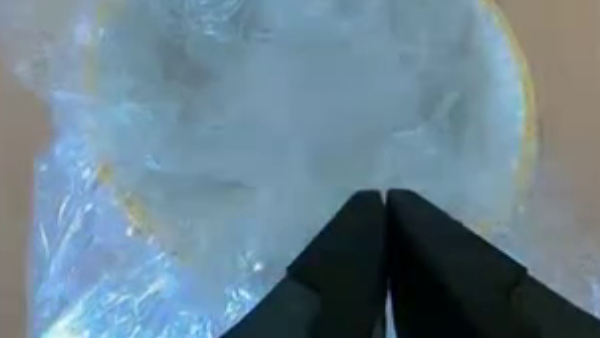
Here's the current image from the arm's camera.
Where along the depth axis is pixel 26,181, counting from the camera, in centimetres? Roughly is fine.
roughly 21 centimetres
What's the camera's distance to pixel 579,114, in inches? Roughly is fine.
roughly 10 inches
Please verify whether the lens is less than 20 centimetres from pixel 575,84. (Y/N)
N
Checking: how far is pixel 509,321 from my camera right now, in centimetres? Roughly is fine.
roughly 6 centimetres
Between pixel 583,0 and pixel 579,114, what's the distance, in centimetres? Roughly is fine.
roughly 5 centimetres
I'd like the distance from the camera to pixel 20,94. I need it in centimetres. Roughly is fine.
roughly 22 centimetres
